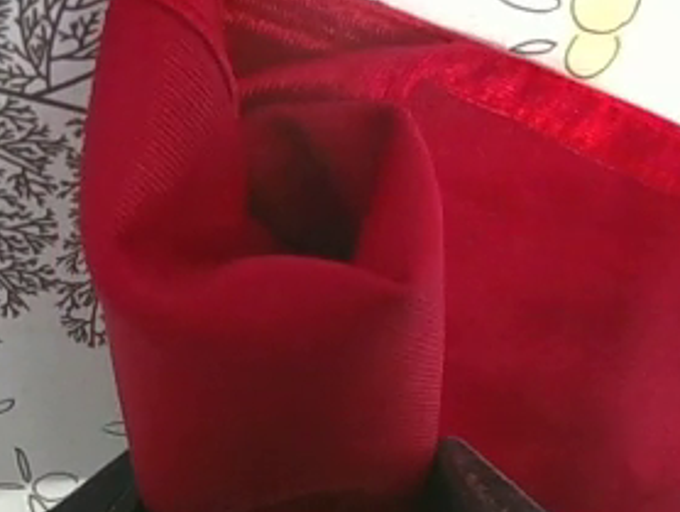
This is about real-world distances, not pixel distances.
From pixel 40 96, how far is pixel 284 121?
29mm

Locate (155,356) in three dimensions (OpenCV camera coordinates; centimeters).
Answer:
(-2.1, 1.2, 10.9)

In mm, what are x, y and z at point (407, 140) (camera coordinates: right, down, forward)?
(8, -14, 123)

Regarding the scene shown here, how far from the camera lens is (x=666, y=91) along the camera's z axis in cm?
14.2

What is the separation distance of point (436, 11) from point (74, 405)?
73 millimetres

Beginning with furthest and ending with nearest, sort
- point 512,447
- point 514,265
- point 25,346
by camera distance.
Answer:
1. point 512,447
2. point 514,265
3. point 25,346

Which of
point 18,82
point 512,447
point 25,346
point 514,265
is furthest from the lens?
point 512,447

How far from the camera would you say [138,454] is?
11.8cm

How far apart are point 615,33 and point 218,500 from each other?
0.266 ft

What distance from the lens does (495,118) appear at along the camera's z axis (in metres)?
0.134

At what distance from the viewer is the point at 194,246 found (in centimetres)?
11.4

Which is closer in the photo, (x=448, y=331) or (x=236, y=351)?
(x=236, y=351)

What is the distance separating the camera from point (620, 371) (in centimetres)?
17.7

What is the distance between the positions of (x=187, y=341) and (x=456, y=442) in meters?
0.049

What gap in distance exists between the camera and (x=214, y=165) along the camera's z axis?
11.4 centimetres

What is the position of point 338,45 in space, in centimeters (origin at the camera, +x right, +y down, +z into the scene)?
(0.0, -2.5, 11.8)

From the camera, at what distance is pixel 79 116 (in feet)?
0.366

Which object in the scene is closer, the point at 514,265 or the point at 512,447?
the point at 514,265

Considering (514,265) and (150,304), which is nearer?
(150,304)

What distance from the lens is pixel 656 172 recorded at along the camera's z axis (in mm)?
150

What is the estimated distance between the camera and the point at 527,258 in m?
0.152

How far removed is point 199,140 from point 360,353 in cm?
3.1
